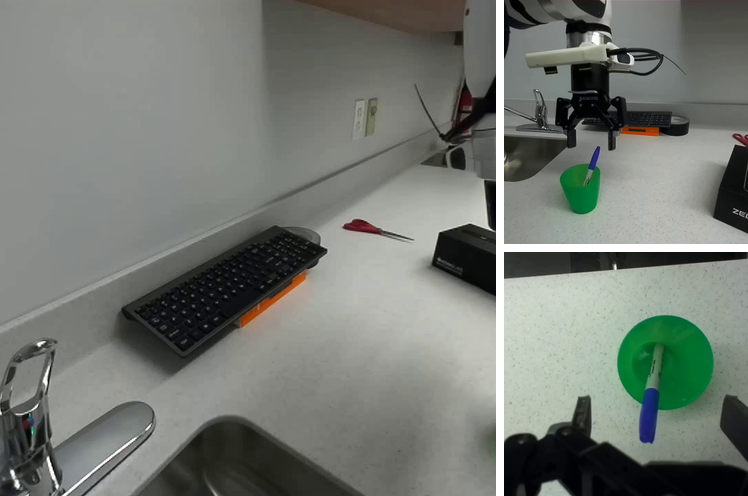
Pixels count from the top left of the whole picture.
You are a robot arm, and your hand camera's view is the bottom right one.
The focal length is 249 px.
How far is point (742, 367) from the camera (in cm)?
27.7
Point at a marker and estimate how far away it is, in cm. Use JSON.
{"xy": [649, 414], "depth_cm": 18.3}
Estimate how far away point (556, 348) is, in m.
0.29
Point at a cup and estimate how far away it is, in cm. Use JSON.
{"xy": [691, 364], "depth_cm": 23.8}
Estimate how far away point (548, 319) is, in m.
0.29
